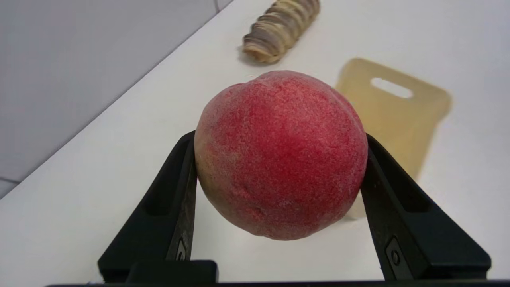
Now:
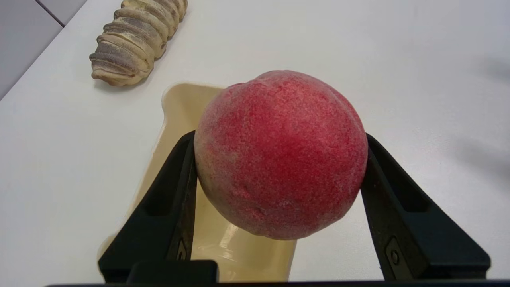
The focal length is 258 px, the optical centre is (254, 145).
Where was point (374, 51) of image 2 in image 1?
[468, 73]
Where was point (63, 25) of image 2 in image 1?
[218, 11]
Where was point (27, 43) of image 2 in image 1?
[196, 20]
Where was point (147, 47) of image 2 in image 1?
[289, 37]
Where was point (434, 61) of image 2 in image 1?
out of view
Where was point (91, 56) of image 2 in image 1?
[247, 35]
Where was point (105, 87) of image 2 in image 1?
[246, 61]
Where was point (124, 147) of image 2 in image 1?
hidden
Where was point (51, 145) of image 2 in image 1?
[202, 94]
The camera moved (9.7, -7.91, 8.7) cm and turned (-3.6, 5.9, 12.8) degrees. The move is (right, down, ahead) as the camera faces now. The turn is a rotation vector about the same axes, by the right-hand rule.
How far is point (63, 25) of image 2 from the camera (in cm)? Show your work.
In image 1: (218, 11)
Lens distortion: small
With the camera's turn undone = (218, 11) rotated by (3.6, -5.9, -12.8) degrees = (156, 1)
Disparity in x = 156 - 63 = 93 px
Pixels from centre = 156 - 254 = -98 px
Depth = (focal length · move right - pixels from centre · move ahead) / disparity = (258 · 9.7 - (-98) · 8.7) / 93 = (2502.6 - (-852.6)) / 93 = 3355.2 / 93 = 36.1 cm
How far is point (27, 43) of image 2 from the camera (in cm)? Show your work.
In image 1: (196, 20)
Lens distortion: small
With the camera's turn undone = (196, 20) rotated by (3.6, -5.9, -12.8) degrees = (135, 15)
Disparity in x = 135 - 27 = 108 px
Pixels from centre = 135 - 254 = -119 px
Depth = (focal length · move right - pixels from centre · move ahead) / disparity = (258 · 9.7 - (-119) · 8.7) / 108 = (2502.6 - (-1035.3)) / 108 = 3537.9 / 108 = 32.8 cm
